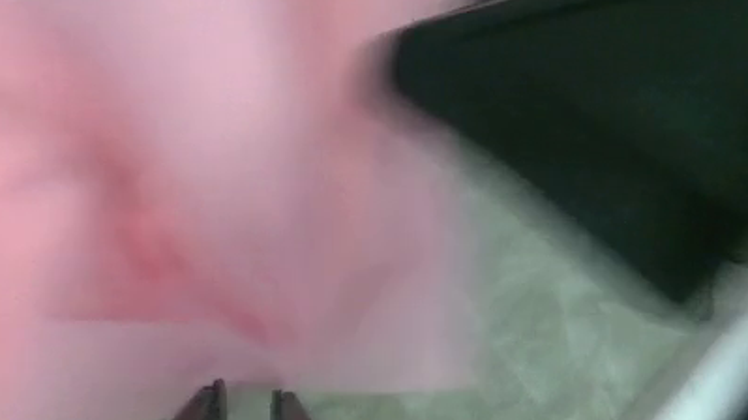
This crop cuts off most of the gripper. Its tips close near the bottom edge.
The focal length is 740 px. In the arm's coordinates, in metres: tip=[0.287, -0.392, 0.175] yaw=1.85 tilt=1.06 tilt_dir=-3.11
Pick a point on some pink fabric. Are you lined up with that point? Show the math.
Pink fabric: pixel (126, 177)
Where the gripper would land if lowered straight down: (105, 404)
Offset right in the picture ~ 0.001 m
Offset up in the picture ~ 0.087 m
Picture right, in the arm's axes = (cos(yaw), sin(yaw)) = (cos(1.85), sin(1.85)) = (-0.276, 0.961)
Picture up, in the arm's axes = (-sin(yaw), cos(yaw)) = (-0.961, -0.276)
Move = offset right * picture right + offset up * picture up = 0.001 * (-0.276, 0.961) + 0.087 * (-0.961, -0.276) = (-0.084, -0.023) m
Goal = tip + move = (0.287, -0.392) + (-0.084, -0.023) = (0.203, -0.415) m
Length of the move = sqrt((-0.084)**2 + (-0.023)**2) = 0.087 m
Lined up (within 0.02 m)? 0.087 >= 0.02, so no
